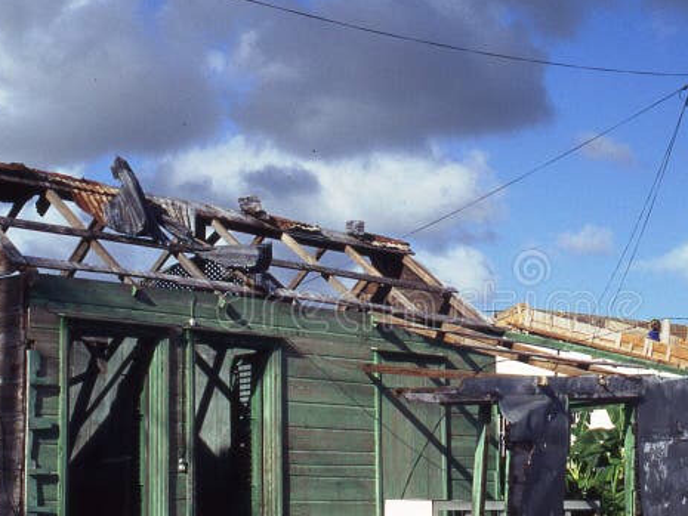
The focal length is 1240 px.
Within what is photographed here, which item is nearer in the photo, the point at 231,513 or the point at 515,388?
the point at 515,388

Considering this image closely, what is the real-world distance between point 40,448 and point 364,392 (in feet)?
13.7

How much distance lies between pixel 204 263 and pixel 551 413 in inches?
172

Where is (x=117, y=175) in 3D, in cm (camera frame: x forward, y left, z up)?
(1330, 238, 87)

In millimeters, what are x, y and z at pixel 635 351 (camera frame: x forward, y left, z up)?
(23965, -5730, -1833)

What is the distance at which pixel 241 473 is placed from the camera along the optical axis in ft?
49.5

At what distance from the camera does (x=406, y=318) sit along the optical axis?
1503 centimetres

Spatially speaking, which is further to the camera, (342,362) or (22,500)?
(342,362)

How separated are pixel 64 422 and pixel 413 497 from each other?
470cm

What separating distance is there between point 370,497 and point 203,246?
138 inches

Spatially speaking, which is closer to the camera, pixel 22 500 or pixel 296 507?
pixel 22 500

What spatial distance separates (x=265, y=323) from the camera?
1365cm

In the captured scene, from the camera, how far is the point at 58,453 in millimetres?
11656

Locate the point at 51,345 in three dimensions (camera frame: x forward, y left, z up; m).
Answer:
(11.82, 2.74, -0.82)

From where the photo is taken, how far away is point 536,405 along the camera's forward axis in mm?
11558

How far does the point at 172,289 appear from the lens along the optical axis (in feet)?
42.5

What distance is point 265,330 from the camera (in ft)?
44.7

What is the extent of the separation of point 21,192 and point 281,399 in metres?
3.55

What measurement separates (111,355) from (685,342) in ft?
45.3

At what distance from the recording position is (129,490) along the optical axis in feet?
43.1

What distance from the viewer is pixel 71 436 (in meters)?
12.7
